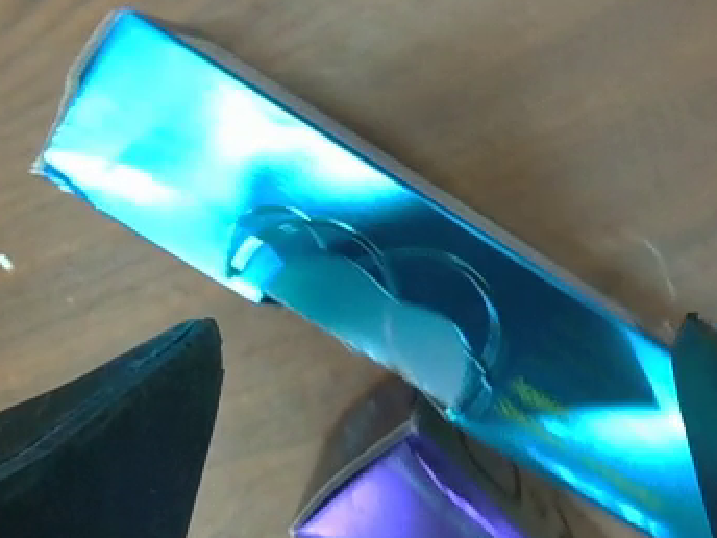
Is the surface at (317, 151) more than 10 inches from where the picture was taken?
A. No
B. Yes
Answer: A
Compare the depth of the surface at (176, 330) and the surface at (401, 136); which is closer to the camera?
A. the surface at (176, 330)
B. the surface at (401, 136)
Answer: A
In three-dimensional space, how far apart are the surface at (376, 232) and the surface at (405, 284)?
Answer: 0.5 inches.
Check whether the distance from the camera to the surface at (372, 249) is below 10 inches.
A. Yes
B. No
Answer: A
